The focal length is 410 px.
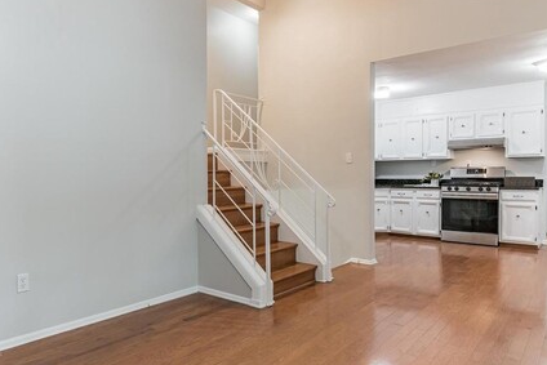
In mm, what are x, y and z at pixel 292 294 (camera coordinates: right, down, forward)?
(160, 1035, 3805)

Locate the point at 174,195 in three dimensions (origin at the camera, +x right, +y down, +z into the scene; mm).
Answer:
(-898, 117, 3629)

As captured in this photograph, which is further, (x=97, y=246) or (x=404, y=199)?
(x=404, y=199)

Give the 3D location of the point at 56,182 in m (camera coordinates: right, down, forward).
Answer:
(-1.52, 0.00, 2.74)

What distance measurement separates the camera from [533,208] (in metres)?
6.21

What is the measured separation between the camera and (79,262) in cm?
289

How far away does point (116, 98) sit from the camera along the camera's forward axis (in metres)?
3.14

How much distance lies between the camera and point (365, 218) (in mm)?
5030

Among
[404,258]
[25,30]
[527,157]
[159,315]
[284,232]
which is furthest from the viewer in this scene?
[527,157]

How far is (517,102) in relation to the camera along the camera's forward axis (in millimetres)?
6593

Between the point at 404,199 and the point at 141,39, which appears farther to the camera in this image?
the point at 404,199

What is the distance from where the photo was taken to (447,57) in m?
4.96

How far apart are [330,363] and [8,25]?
9.53ft

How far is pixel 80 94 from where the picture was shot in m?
2.89

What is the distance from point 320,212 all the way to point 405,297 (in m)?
1.64

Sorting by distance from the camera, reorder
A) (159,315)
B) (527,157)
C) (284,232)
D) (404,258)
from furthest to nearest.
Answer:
(527,157)
(404,258)
(284,232)
(159,315)

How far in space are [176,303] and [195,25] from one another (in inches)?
101

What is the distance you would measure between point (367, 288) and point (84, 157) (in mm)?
2837

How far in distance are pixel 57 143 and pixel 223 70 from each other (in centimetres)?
427

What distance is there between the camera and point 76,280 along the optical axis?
287 cm

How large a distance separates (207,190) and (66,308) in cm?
167

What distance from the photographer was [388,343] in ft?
9.05
